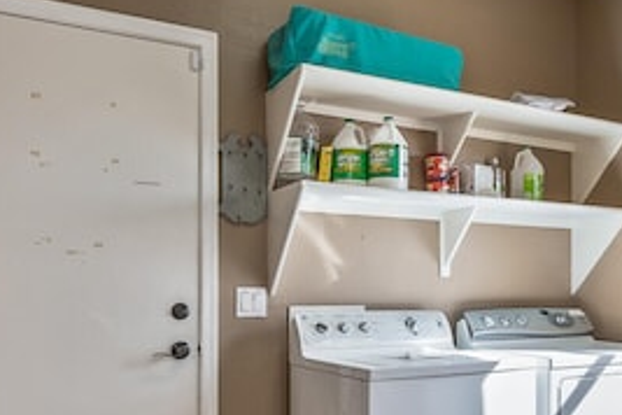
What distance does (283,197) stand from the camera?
98.3 inches

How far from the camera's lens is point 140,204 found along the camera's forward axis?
2447 mm

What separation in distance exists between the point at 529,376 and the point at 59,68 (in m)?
1.91

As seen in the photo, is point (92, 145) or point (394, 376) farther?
point (92, 145)

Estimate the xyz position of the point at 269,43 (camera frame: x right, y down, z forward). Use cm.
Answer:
(-14, -61, 271)

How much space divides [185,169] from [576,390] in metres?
1.64

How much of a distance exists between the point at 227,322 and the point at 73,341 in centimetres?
52

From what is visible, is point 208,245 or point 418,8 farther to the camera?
point 418,8

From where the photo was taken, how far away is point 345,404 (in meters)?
2.04

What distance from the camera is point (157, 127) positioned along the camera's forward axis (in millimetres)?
2517

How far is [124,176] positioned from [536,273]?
1862mm

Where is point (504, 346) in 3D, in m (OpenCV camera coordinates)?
(0.85, 0.61, 2.70)

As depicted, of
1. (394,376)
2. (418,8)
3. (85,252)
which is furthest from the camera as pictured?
(418,8)

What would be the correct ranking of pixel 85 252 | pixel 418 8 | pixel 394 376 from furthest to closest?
pixel 418 8 → pixel 85 252 → pixel 394 376

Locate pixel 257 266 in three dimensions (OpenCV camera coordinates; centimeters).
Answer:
(-19, 24, 257)

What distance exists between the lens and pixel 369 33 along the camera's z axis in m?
2.58

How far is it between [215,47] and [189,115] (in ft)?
0.91

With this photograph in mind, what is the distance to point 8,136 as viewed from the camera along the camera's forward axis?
7.70 feet

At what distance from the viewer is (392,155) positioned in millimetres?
2439

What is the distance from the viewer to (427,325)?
265cm

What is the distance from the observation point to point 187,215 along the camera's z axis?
2.49 metres

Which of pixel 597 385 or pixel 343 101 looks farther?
pixel 343 101

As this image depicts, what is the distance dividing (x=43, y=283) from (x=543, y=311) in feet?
6.70
